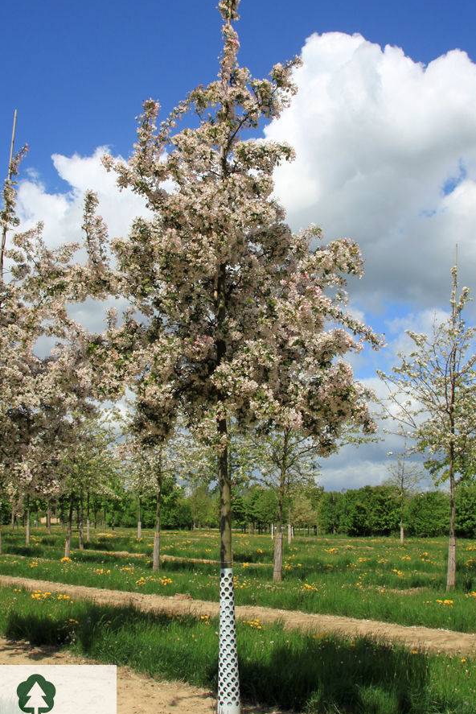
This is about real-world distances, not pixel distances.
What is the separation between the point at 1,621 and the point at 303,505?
5138cm

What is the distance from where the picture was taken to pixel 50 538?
40989 mm

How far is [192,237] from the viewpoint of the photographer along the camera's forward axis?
771 cm

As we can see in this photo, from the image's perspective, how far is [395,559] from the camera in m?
26.4

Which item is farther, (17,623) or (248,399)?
(17,623)

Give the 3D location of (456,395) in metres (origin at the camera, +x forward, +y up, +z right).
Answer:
(18.34, -1.18, 6.72)

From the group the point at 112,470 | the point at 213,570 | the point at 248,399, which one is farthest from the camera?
the point at 112,470

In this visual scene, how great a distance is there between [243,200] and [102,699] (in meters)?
6.89

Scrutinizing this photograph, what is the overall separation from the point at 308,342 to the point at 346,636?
5.61 m

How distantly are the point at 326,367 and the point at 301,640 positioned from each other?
197 inches

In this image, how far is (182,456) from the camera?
25.1m

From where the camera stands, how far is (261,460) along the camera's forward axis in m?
22.4

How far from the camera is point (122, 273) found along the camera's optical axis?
848 centimetres

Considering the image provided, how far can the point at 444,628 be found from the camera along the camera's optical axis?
12.8 metres

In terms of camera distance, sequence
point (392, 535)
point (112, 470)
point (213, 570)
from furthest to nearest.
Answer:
point (392, 535) > point (112, 470) > point (213, 570)

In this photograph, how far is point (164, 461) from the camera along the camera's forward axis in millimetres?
24753

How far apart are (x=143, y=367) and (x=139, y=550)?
29171mm

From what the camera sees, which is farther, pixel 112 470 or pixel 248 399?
pixel 112 470

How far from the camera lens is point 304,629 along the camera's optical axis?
11.9 m

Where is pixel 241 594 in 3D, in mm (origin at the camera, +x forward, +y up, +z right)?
(16213, -6380, 93)

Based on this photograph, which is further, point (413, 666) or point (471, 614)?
point (471, 614)

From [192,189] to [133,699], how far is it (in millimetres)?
7069

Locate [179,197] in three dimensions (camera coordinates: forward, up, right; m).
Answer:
(7.88, 2.14, -0.79)
